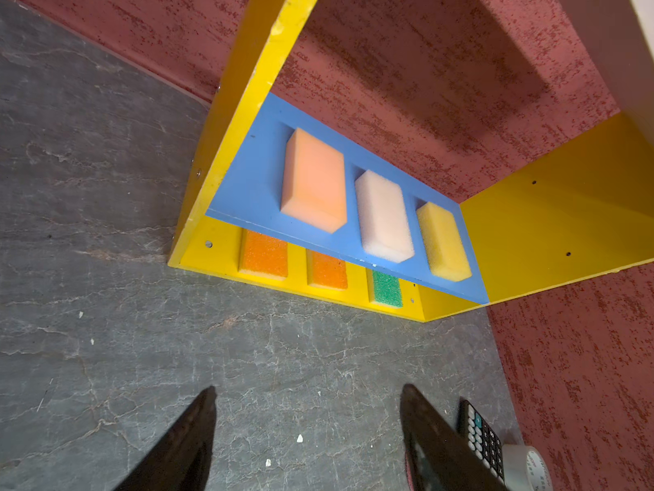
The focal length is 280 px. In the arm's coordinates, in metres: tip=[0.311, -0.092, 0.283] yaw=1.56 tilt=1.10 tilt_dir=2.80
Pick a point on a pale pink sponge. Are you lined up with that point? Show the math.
Pale pink sponge: pixel (386, 239)
Going straight down, the gripper lands at: (163, 415)
Error right in the picture: about 0.183 m
Error up in the picture: about 0.173 m
Picture right, in the arm's axes = (cos(yaw), sin(yaw)) = (cos(1.56), sin(1.56)) = (0.011, 1.000)
Picture up, in the arm's axes = (-sin(yaw), cos(yaw)) = (-1.000, 0.011)
Move = error right * picture right + error up * picture up = 0.183 * (0.011, 1.000) + 0.173 * (-1.000, 0.011) = (-0.171, 0.185) m
New position = tip + move = (0.311, -0.092) + (-0.171, 0.185) = (0.140, 0.093) m
Length of the move = sqrt((-0.171)^2 + 0.185^2) = 0.252 m
Lined up (within 0.02 m)? 0.252 >= 0.02, so no
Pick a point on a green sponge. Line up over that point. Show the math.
Green sponge: pixel (383, 285)
Going straight down, the gripper lands at: (163, 415)
Error right in the picture: about 0.327 m
Error up in the picture: about 0.198 m
Picture right, in the arm's axes = (cos(yaw), sin(yaw)) = (cos(1.56), sin(1.56)) = (0.011, 1.000)
Picture up, in the arm's axes = (-sin(yaw), cos(yaw)) = (-1.000, 0.011)
Move = error right * picture right + error up * picture up = 0.327 * (0.011, 1.000) + 0.198 * (-1.000, 0.011) = (-0.194, 0.329) m
New position = tip + move = (0.311, -0.092) + (-0.194, 0.329) = (0.117, 0.237) m
Length of the move = sqrt((-0.194)^2 + 0.329^2) = 0.382 m
Lined up to begin with (within 0.02 m)? 0.382 >= 0.02, so no
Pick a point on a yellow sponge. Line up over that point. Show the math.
Yellow sponge: pixel (449, 264)
Going straight down, the gripper lands at: (163, 415)
Error right in the picture: about 0.314 m
Error up in the picture: about 0.176 m
Picture right, in the arm's axes = (cos(yaw), sin(yaw)) = (cos(1.56), sin(1.56)) = (0.011, 1.000)
Picture up, in the arm's axes = (-sin(yaw), cos(yaw)) = (-1.000, 0.011)
Move = error right * picture right + error up * picture up = 0.314 * (0.011, 1.000) + 0.176 * (-1.000, 0.011) = (-0.173, 0.316) m
New position = tip + move = (0.311, -0.092) + (-0.173, 0.316) = (0.138, 0.224) m
Length of the move = sqrt((-0.173)^2 + 0.316^2) = 0.360 m
Lined up to begin with (within 0.02 m)? 0.360 >= 0.02, so no
